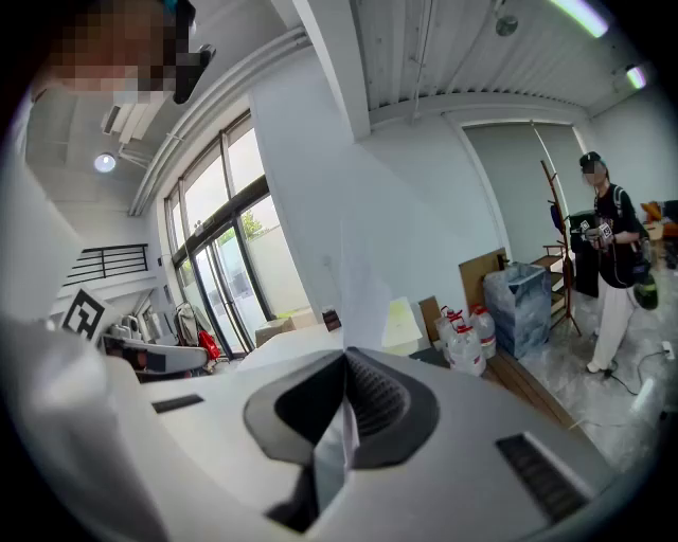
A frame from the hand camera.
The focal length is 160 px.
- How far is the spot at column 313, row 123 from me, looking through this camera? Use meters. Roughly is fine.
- Around 1.59 m.
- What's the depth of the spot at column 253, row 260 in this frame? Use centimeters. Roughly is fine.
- It's roughly 234 cm from the lens.
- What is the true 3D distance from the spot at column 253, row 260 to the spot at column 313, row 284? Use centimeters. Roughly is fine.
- Roughly 123 cm in a straight line.
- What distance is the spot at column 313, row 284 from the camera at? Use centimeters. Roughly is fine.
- Its depth is about 181 cm.
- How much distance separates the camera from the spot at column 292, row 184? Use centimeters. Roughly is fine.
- Approximately 173 cm.
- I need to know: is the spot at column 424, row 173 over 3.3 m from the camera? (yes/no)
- no
